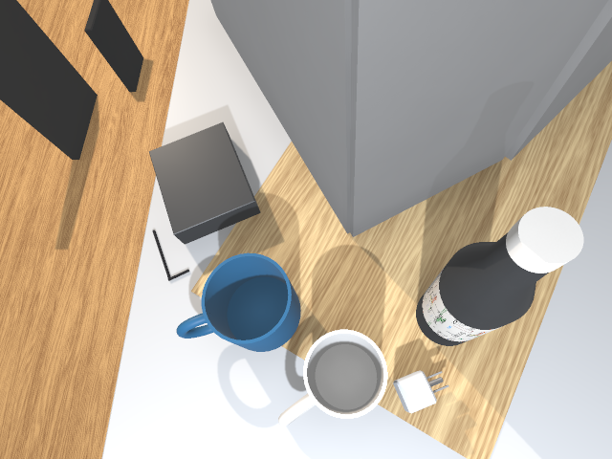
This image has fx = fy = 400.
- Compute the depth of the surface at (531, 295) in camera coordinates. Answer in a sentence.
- The surface at (531, 295) is at a depth of 25.6 cm.
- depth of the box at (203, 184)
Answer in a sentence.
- The distance between the lens and the box at (203, 184) is 45.9 cm.
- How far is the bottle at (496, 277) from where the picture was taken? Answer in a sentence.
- Seen from the camera, the bottle at (496, 277) lies at a depth of 23.7 cm.
